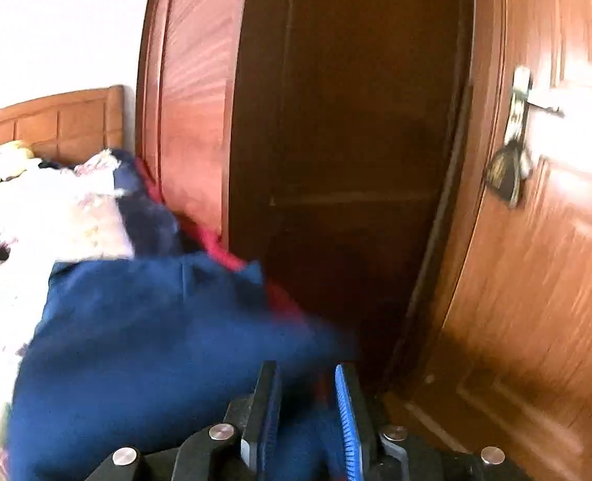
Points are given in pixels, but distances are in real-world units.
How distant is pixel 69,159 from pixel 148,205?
The estimated distance from pixel 69,159 to pixel 148,205 is 1.36 m.
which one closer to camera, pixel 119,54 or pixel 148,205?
Between pixel 119,54 and pixel 148,205, the one more in the foreground is pixel 148,205.
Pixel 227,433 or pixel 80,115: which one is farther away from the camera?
For pixel 227,433 versus pixel 80,115, the deeper object is pixel 80,115.
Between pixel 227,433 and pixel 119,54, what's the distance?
The vector from pixel 227,433 to pixel 119,54 has a length of 2.25 m.
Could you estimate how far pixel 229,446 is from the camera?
The camera is separated from pixel 229,446 by 0.07 m.
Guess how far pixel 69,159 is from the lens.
From the lens, pixel 69,159 is about 1.54 m away.
